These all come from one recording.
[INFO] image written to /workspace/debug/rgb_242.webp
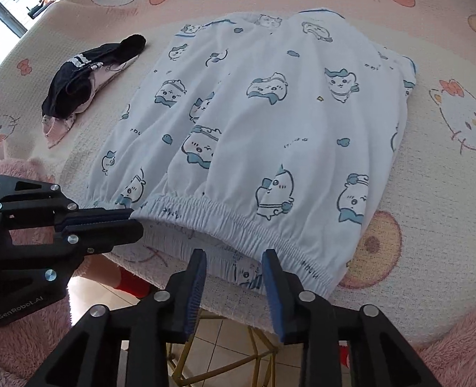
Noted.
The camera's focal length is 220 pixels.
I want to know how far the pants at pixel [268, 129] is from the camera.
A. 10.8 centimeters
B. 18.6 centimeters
B. 18.6 centimeters
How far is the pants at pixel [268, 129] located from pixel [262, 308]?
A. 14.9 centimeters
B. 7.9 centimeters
A. 14.9 centimeters
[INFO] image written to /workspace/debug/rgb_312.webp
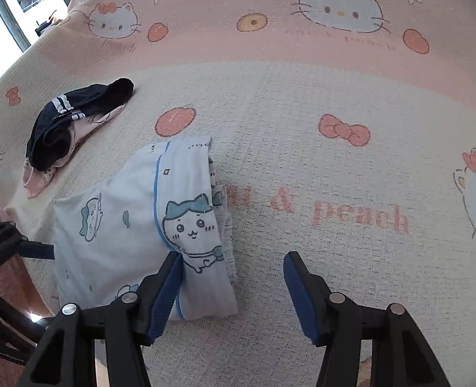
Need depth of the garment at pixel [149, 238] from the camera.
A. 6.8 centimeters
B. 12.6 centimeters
B. 12.6 centimeters
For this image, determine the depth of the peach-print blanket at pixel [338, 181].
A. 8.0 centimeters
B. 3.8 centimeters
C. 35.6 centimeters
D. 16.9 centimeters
D. 16.9 centimeters
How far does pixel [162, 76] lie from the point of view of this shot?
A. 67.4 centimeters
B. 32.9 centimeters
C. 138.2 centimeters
B. 32.9 centimeters
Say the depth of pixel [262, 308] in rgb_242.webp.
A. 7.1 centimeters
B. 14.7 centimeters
B. 14.7 centimeters
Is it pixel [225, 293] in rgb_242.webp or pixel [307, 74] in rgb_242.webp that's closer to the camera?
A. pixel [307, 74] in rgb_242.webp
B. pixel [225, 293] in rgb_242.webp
B. pixel [225, 293] in rgb_242.webp
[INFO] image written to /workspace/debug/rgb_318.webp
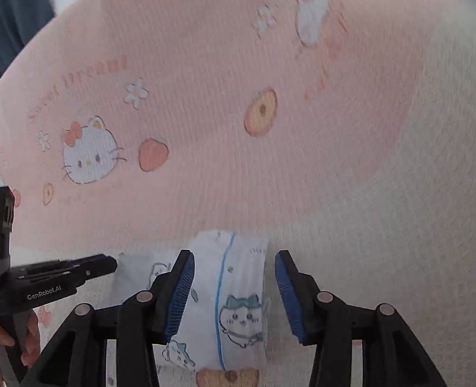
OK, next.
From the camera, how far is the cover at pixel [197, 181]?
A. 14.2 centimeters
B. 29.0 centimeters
B. 29.0 centimeters
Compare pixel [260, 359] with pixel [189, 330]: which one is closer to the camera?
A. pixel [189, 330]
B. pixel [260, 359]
B. pixel [260, 359]
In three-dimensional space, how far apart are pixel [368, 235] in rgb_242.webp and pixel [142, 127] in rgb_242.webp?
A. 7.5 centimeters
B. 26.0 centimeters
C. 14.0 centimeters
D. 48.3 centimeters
B. 26.0 centimeters
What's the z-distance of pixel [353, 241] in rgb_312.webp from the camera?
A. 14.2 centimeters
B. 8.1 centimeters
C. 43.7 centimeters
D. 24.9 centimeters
A. 14.2 centimeters
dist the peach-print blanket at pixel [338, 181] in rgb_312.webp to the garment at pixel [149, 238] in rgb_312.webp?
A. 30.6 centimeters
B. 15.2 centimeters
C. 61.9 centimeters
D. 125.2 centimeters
B. 15.2 centimeters
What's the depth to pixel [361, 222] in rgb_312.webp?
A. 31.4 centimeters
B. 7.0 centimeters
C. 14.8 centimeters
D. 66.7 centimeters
C. 14.8 centimeters
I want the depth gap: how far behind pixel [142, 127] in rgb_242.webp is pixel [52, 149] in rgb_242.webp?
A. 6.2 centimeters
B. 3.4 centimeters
A. 6.2 centimeters
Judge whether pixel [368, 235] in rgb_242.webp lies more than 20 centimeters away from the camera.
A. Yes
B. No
B. No
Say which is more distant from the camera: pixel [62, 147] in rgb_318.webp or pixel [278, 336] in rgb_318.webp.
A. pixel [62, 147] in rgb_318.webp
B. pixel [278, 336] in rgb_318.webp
A. pixel [62, 147] in rgb_318.webp
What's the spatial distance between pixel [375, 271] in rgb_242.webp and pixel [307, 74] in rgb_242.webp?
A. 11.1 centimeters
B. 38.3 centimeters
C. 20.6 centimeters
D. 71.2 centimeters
C. 20.6 centimeters
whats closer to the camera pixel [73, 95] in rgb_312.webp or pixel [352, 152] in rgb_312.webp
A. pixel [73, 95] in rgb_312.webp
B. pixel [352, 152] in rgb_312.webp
B. pixel [352, 152] in rgb_312.webp
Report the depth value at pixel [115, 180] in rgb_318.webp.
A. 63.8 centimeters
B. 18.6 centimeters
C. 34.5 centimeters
C. 34.5 centimeters
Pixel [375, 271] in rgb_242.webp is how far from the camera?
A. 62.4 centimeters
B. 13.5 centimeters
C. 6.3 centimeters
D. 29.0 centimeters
B. 13.5 centimeters
